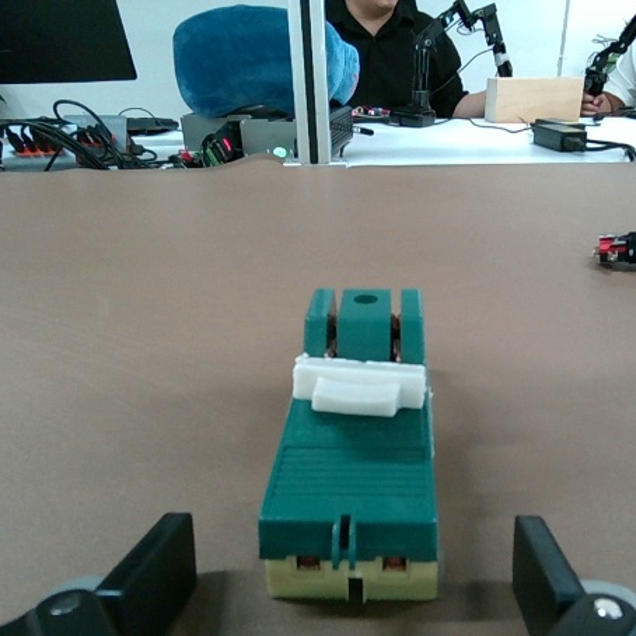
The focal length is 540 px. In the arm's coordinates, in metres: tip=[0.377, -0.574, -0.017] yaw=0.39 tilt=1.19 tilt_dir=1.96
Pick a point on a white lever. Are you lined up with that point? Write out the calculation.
White lever: at (357, 385)
Spot straight below the gripper: (352, 547)
Error right in the image ≈ 0.003 m
Error up in the image ≈ 0.010 m
Image right, in the arm's axes = (cos(yaw), sin(yaw)) = (cos(0.39), sin(0.39)) = (0.925, 0.380)
Image up, in the arm's axes = (-sin(yaw), cos(yaw)) = (-0.380, 0.925)
Move = error right * image right + error up * image up = 0.003 * (0.925, 0.380) + 0.010 * (-0.380, 0.925) = (-0.001, 0.010) m
New position = tip + move = (0.377, -0.574) + (-0.001, 0.010) = (0.376, -0.564) m
Length of the move = sqrt((-0.001)^2 + 0.010^2) = 0.010 m
Lined up (within 0.02 m)? 0.010 < 0.02, so yes
